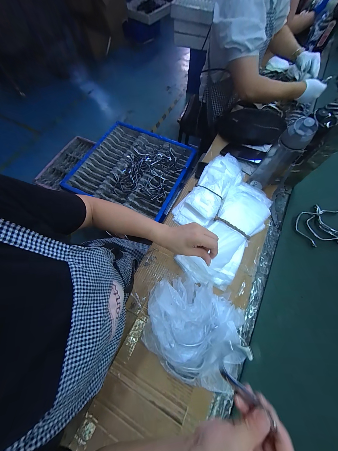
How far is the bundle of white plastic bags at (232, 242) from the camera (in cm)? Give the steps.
Edges: (264, 193), (195, 280)
Real size ≈ 34.1 cm
Size in the image = √((264 - 195)² + (280 - 193)²) = 111 px
Focal length ≈ 160 px
Distance from the camera = focal length · real size / size in the image = 160 · 34.1 / 111 = 49.2 cm
